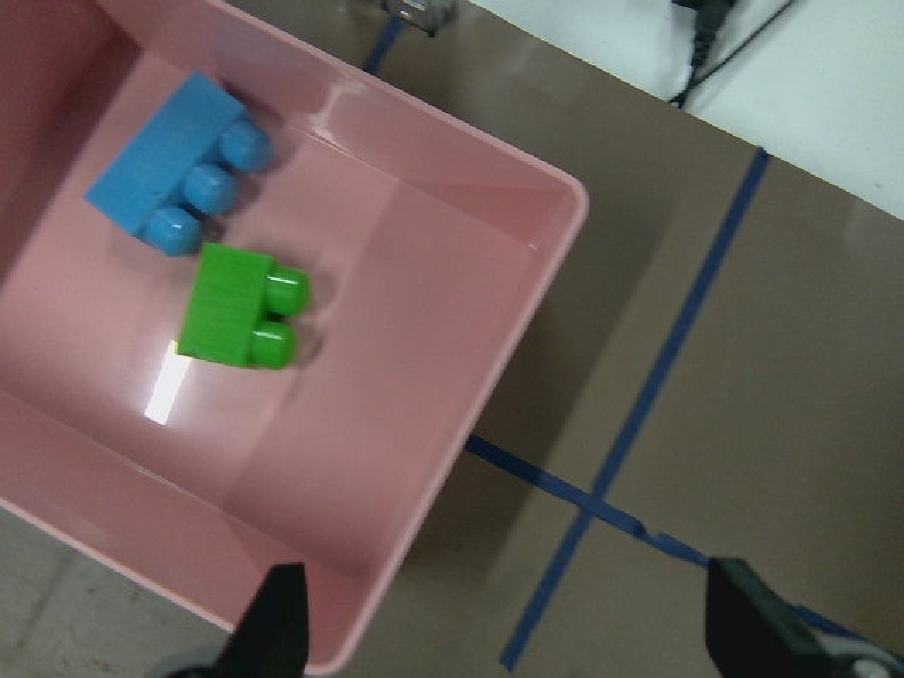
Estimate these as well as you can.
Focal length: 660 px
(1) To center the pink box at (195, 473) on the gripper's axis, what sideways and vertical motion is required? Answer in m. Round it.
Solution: left: 0.16 m / down: 0.04 m
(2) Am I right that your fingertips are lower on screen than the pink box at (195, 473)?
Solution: yes
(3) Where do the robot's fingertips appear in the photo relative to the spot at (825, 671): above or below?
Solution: above
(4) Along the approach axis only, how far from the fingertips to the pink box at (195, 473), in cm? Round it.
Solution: approx. 21 cm
